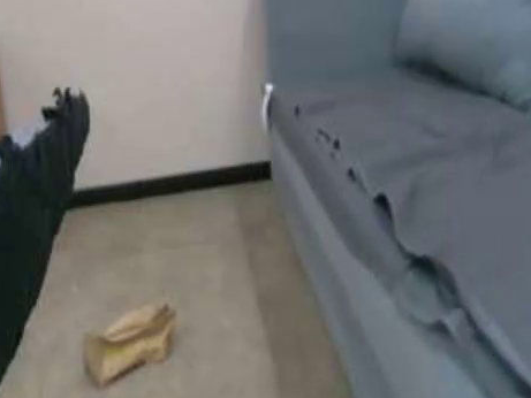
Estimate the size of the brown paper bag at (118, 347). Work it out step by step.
Actual span ≈ 17.8 cm
Edge pixels: (84, 362), (174, 324)
Apparent span = √((174 - 84)² + (362 - 324)²) = 98 px
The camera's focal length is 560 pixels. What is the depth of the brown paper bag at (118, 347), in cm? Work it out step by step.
Depth = focal length × actual span / apparent span = 560 × 17.8 / 98 = 101.7 cm
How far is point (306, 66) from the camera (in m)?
1.673
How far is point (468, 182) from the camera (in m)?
0.786
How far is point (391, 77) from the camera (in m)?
1.442
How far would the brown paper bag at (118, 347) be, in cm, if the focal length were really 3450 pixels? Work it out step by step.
Depth = focal length × actual span / apparent span = 3450 × 17.8 / 98 = 626.6 cm
